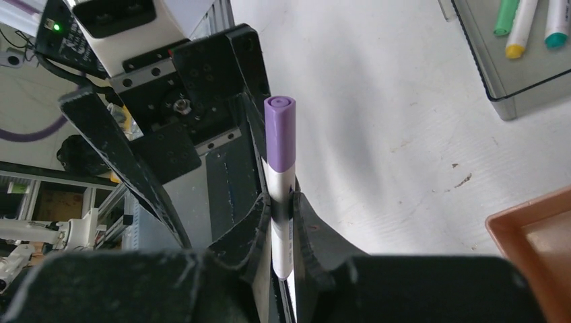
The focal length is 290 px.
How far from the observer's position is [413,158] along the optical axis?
28.8 cm

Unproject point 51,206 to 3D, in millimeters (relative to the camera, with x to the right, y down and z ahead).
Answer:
(-2098, 406, 2595)

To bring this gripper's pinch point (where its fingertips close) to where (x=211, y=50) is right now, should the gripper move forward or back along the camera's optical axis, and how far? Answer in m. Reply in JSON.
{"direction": "forward", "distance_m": 0.054}

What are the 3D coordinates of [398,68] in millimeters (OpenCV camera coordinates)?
(127, -102, 320)

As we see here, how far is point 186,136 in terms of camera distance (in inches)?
9.06

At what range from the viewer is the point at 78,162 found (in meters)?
2.52

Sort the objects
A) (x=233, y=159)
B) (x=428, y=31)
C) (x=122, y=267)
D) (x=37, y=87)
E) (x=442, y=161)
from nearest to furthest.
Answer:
1. (x=122, y=267)
2. (x=442, y=161)
3. (x=428, y=31)
4. (x=233, y=159)
5. (x=37, y=87)

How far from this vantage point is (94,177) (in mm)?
2707

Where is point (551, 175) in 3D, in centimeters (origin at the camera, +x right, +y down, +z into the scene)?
(19.8, 1.1, 21.2)

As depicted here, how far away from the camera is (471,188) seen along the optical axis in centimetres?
24.6

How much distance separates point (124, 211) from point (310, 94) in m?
0.72

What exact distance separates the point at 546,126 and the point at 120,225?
0.91 metres

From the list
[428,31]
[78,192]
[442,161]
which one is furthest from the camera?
[78,192]

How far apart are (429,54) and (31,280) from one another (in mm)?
344

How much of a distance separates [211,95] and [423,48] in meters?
0.23

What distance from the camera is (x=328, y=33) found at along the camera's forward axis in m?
0.41

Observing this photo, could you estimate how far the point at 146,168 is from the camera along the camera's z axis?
198 millimetres

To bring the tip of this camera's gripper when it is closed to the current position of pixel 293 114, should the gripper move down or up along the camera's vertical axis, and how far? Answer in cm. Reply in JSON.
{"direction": "up", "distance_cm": 3.6}

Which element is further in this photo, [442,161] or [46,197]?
[46,197]

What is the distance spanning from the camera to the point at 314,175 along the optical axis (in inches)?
14.75

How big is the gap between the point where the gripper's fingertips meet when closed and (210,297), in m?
0.11

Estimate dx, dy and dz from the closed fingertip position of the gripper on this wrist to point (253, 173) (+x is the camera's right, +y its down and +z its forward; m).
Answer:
(-0.048, 0.002, 0.318)

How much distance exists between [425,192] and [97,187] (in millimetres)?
3097

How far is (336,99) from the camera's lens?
14.79 inches

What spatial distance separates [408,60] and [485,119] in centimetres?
10.5

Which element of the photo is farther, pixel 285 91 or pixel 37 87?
pixel 37 87

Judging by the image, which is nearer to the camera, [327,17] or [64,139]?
[327,17]
